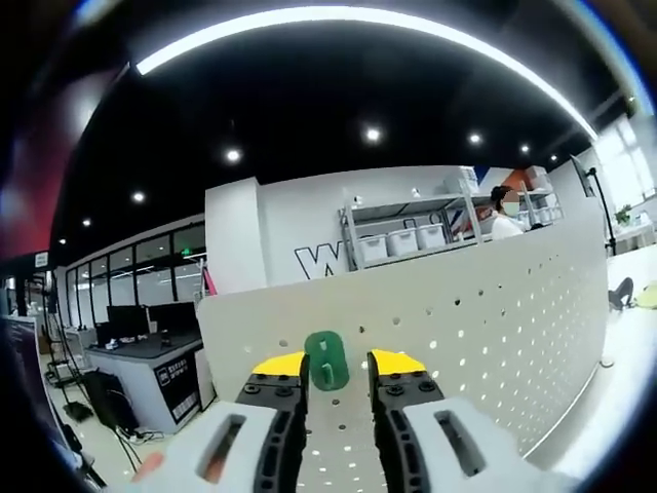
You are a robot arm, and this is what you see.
point (x=279, y=243) distance to camera (feet): 8.6
camera depth of point (x=445, y=209) (feet): 9.1
est. distance point (x=332, y=174) to point (x=332, y=423) (feet): 9.8
closest to lens, point (x=213, y=92) or point (x=332, y=174): point (x=213, y=92)
